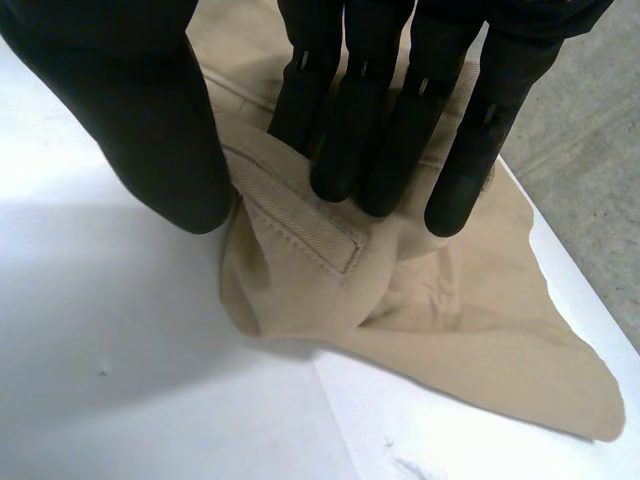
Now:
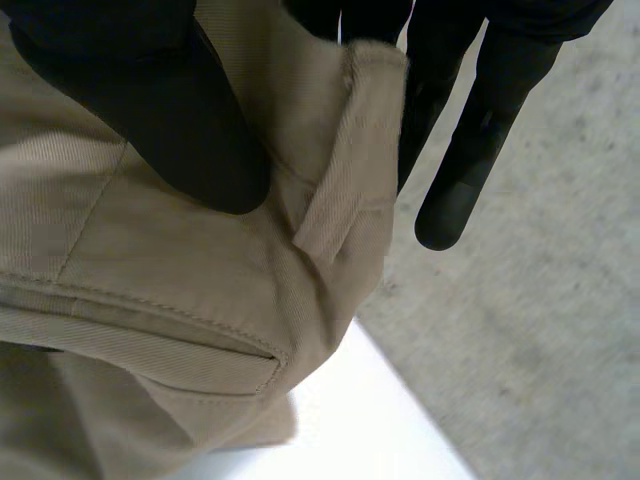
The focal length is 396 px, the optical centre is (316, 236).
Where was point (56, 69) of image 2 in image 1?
on the gripper
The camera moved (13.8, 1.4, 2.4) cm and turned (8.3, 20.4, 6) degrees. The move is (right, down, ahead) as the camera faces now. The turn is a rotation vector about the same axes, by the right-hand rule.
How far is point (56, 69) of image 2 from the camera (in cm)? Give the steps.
Same point in image 1: it moves with the camera, so can't triangulate
Depth by eye ≈ 5.7 cm
